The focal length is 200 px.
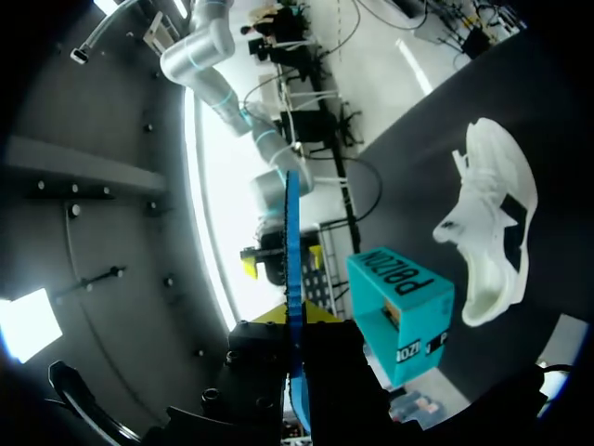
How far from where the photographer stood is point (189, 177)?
270.5cm

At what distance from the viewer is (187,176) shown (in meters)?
2.738

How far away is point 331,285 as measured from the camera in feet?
9.400

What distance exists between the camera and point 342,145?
2.723 meters

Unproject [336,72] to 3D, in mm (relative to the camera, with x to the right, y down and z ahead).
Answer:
(543, -2234, 2124)

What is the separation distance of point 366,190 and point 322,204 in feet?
7.788

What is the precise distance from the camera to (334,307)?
290.1 cm

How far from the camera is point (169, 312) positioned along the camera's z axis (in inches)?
97.13

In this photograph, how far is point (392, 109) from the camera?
4.511 feet

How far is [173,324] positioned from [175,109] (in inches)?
150.32

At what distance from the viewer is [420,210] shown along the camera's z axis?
0.429 meters

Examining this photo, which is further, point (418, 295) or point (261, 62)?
point (261, 62)

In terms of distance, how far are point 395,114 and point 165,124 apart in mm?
3642

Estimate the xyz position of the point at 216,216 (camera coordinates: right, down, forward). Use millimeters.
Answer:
(-1377, -212, 3098)

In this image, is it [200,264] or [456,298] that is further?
[200,264]

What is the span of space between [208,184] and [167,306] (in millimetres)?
2164

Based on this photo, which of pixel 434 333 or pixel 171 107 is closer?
pixel 434 333
